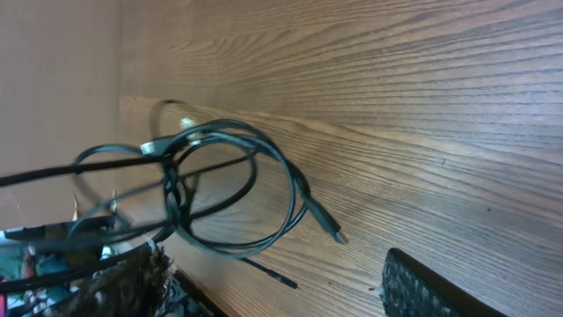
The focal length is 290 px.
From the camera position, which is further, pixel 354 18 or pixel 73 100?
pixel 73 100

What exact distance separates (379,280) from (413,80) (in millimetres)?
219

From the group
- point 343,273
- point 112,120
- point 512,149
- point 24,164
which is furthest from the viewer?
point 112,120

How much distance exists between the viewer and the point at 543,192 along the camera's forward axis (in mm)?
225

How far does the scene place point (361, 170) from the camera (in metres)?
0.328

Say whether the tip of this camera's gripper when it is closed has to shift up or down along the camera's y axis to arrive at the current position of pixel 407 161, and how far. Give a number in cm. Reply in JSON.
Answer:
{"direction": "up", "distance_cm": 3.0}

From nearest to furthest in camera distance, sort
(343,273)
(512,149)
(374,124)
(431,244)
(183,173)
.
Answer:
(512,149), (431,244), (374,124), (343,273), (183,173)

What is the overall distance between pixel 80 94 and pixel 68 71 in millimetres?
64

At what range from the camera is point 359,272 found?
335 mm

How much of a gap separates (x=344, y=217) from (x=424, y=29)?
0.718ft

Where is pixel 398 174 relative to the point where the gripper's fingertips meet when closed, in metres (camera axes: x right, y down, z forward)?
(0.126, -0.016, 0.206)

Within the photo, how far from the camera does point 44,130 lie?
75.3 cm

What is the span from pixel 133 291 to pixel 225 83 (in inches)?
17.99

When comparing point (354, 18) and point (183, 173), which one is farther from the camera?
point (183, 173)

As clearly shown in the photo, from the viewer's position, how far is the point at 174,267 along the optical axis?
0.643 metres

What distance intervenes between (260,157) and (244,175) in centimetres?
4.9

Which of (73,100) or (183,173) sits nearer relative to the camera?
(183,173)

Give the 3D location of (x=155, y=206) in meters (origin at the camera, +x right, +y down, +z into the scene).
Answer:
(-0.306, 0.122, 0.702)

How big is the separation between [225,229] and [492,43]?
0.447 meters

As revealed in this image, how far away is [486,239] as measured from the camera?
0.251m

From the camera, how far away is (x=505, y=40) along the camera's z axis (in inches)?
9.34

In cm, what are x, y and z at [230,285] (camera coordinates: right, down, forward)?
(-8.6, 22.8, 50.5)

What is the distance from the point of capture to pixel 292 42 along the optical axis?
1.282 feet

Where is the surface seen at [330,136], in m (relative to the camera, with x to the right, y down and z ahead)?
(0.064, -0.026, 0.356)

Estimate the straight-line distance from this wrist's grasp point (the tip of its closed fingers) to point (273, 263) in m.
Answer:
0.359

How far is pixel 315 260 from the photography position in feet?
1.239

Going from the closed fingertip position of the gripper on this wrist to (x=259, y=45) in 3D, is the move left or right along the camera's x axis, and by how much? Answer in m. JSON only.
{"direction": "left", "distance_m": 0.029}
